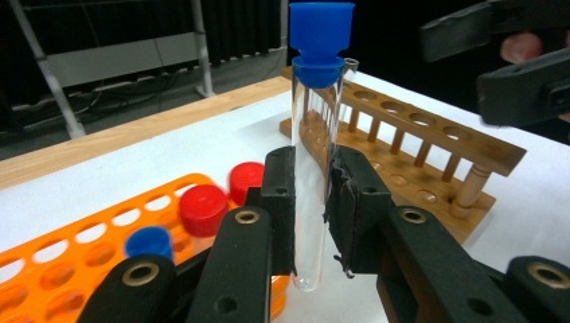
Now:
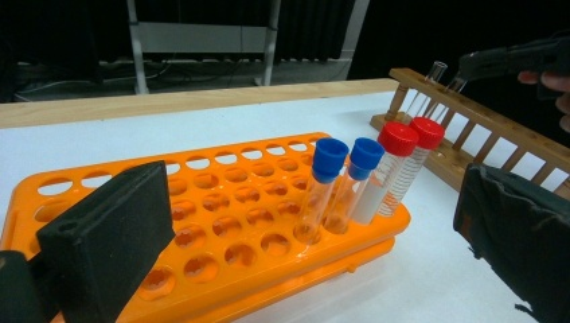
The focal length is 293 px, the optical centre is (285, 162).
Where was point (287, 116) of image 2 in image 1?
[182, 147]
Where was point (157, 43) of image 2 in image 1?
[78, 74]
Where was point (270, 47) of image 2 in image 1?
[203, 52]
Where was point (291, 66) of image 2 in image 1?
[233, 65]
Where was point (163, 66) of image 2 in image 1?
[93, 96]
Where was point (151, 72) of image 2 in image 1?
[82, 105]
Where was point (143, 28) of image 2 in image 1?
[54, 62]
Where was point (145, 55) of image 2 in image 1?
[69, 89]
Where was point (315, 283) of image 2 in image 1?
out of view
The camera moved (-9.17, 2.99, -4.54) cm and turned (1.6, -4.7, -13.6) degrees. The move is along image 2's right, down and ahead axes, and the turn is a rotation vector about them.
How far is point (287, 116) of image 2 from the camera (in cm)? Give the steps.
In image 1: (182, 147)
Lens distortion: small
With the camera's turn undone = (182, 147) rotated by (-1.6, 4.7, 13.6) degrees = (214, 135)
Parallax in x = 214 - 287 = -73 px
Pixels from centre = 214 - 285 = -71 px
Depth = (focal length * move right - pixels from centre * move ahead) / parallax = (293 * (-9.17) - (-71) * (-4.54)) / (-73) = (-2686.81 - 322.34) / (-73) = -3009.15 / (-73) = 41.2 cm
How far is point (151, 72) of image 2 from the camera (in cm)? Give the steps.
In image 1: (82, 105)
Lens distortion: small
With the camera's turn undone = (82, 105) rotated by (-1.6, 4.7, 13.6) degrees = (133, 75)
Parallax in x = 133 - 151 = -18 px
Pixels from centre = 133 - 285 = -152 px
Depth = (focal length * move right - pixels from centre * move ahead) / parallax = (293 * (-9.17) - (-152) * (-4.54)) / (-18) = (-2686.81 - 690.08) / (-18) = -3376.89 / (-18) = 187.6 cm
